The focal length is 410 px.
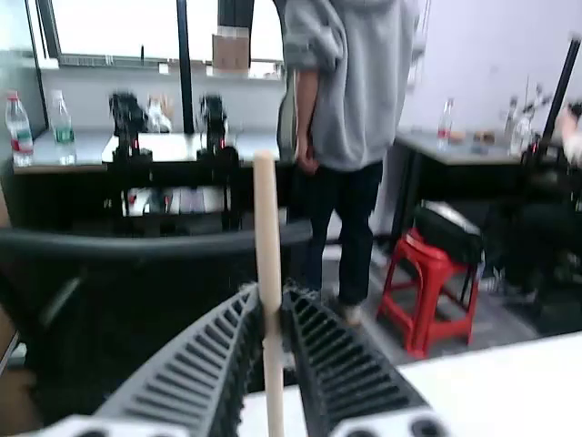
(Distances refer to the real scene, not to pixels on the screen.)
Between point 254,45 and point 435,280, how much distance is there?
1.40m

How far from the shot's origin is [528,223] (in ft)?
6.72

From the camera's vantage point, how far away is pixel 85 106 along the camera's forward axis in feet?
6.52

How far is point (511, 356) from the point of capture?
0.61 metres

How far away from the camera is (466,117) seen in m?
2.39

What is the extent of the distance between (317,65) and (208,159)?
43.7 cm

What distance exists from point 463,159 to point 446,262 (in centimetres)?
49.4

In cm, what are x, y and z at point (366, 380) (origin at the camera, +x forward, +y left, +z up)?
(9.0, -1.7, -3.5)

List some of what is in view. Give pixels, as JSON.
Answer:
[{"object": "wooden chopstick", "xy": [265, 219]}]

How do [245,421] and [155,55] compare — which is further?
[155,55]

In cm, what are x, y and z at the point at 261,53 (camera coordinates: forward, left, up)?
(206.4, 15.0, 83.2)

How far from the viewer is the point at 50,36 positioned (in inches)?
72.87

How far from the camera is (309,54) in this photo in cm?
112.3

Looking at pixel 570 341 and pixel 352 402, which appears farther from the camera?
pixel 570 341

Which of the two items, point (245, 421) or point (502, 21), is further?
point (502, 21)

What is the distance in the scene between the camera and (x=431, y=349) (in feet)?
5.90

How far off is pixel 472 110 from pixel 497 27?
439mm

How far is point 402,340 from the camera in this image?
1.81 metres
